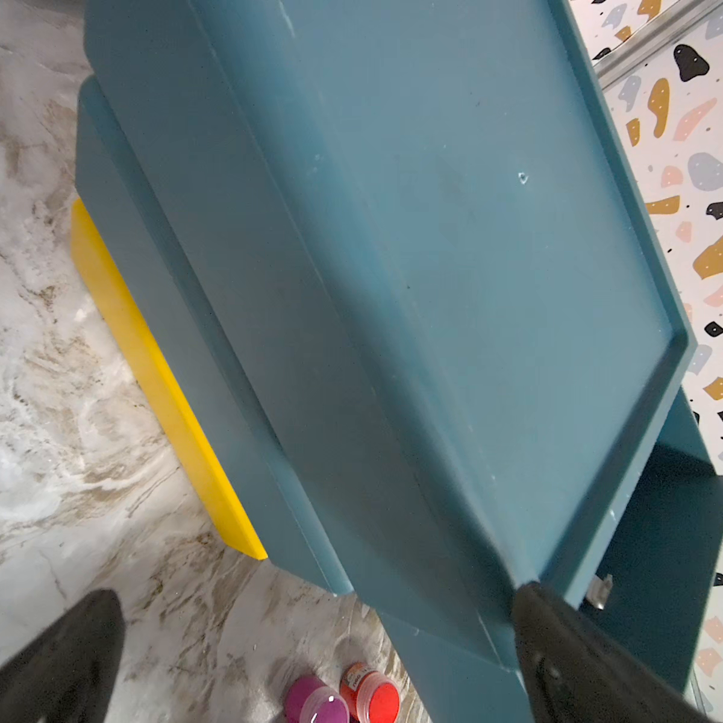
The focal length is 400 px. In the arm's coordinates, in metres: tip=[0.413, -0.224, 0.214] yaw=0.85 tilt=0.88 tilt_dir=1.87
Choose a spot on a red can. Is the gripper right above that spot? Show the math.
Red can: pixel (369, 691)
Spot straight below the gripper: (151, 530)
Gap right in the image ~ 0.152 m
Gap up in the image ~ -0.108 m
Image right, in the arm's axes = (cos(yaw), sin(yaw)) = (cos(0.85), sin(0.85)) = (0.660, 0.751)
Image up, in the arm's axes = (-sin(yaw), cos(yaw)) = (-0.751, 0.660)
Move = gap right * image right + gap up * image up = 0.152 * (0.660, 0.751) + (-0.108) * (-0.751, 0.660) = (0.181, 0.043) m
Goal = tip + move = (0.413, -0.224) + (0.181, 0.043) = (0.594, -0.181) m
Length of the move = sqrt(0.181**2 + 0.043**2) = 0.186 m
Lined up (within 0.02 m)? 0.186 >= 0.02, so no
